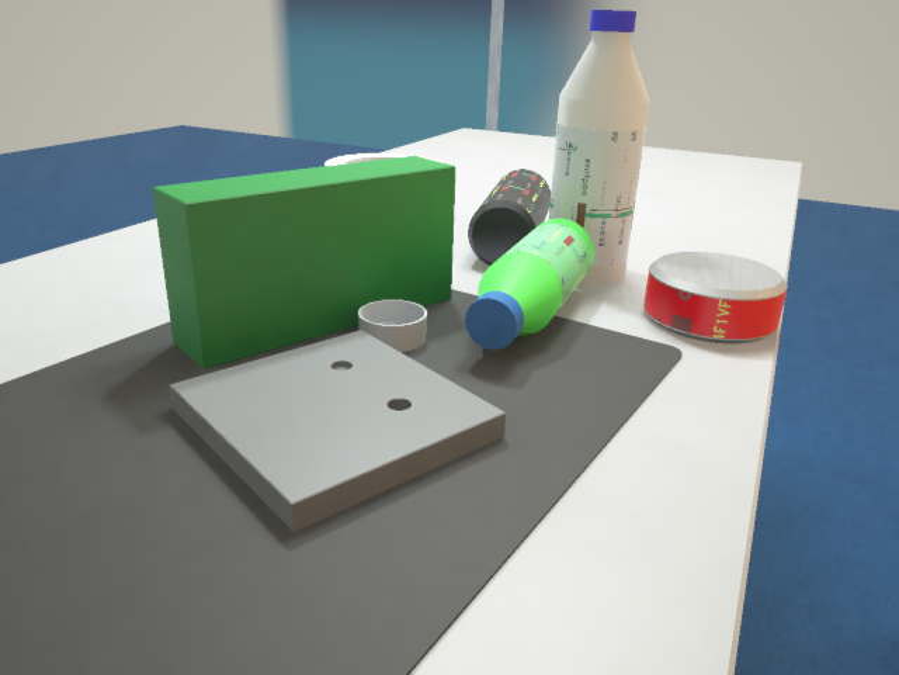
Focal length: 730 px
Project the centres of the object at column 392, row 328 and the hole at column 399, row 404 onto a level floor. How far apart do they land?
~10 centimetres
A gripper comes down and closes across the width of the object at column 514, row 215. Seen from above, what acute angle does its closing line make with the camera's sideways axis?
~12 degrees
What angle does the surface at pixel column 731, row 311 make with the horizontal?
~90 degrees
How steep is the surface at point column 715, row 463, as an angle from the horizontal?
~0 degrees
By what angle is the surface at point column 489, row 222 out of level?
~90 degrees
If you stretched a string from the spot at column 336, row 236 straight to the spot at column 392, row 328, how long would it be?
~6 centimetres
